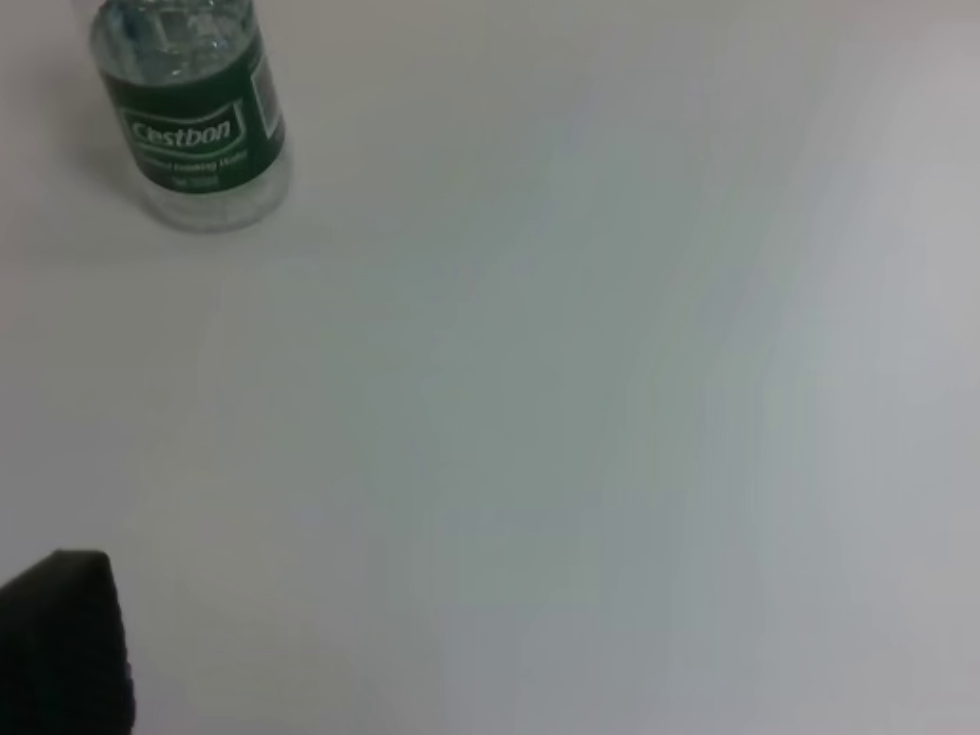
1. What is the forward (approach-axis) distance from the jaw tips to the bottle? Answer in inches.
11.1 in
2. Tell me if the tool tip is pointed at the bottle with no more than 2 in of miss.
no
